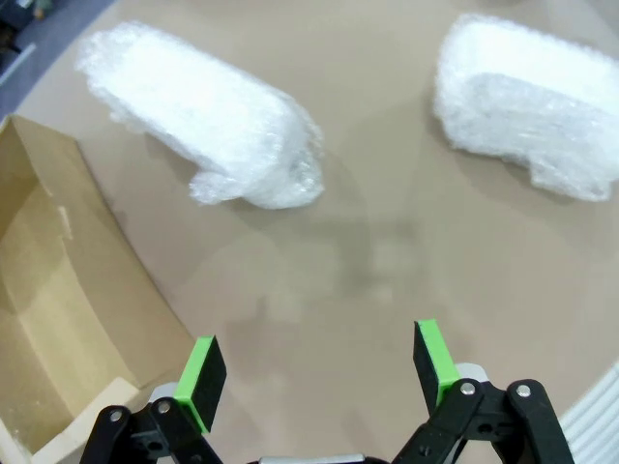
Along the viewing direction, how far away is the box at <59, 319>, in cm? Return JSON. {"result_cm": 26.7}
What's the z-distance of the slim roll at <209, 130> from the camera, in cm? Return JSON. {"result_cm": 17.3}
In this image, which is closer: pixel <154, 202> or pixel <518, 162>? Return JSON. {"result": "pixel <518, 162>"}
Determine whether pixel <536, 75> is positioned farther from the camera than pixel <78, 374>. Return JSON. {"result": false}
How far is pixel <358, 202> from the box at <59, 319>, in cm? Return JSON. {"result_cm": 29.2}
What's the depth of pixel <358, 202> in this frame, in cm? Return JSON. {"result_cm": 24.1}
